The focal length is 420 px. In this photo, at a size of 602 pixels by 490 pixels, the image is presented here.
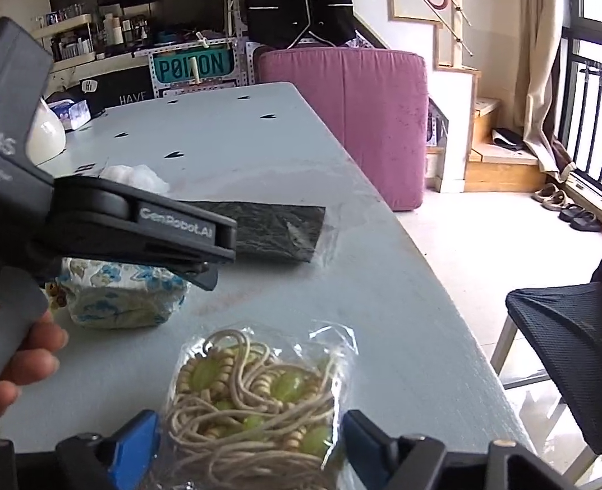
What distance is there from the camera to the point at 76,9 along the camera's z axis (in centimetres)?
162.3

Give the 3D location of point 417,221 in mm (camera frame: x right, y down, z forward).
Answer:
(548, -120, 1926)

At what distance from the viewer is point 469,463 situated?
85mm

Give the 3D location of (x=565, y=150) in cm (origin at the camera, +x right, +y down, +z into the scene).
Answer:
(165.4, -65.0, 219.7)

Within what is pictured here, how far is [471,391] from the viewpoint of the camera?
18.7cm

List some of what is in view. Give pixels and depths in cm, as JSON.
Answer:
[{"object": "black chair", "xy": [580, 362], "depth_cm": 61.1}]

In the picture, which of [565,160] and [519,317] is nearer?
[519,317]

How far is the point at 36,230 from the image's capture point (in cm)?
12.7

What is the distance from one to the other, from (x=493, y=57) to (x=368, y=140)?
126.7 cm

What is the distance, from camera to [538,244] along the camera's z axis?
177.3cm

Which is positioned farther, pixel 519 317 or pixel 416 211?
pixel 416 211

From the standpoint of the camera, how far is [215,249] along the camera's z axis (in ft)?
0.578

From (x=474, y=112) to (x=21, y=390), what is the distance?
7.407ft

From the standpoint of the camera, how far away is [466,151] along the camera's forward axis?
2104 mm

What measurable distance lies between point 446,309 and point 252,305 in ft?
0.390

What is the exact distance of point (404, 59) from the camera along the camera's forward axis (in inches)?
64.94

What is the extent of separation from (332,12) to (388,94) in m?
0.431

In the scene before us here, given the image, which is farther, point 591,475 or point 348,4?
point 348,4
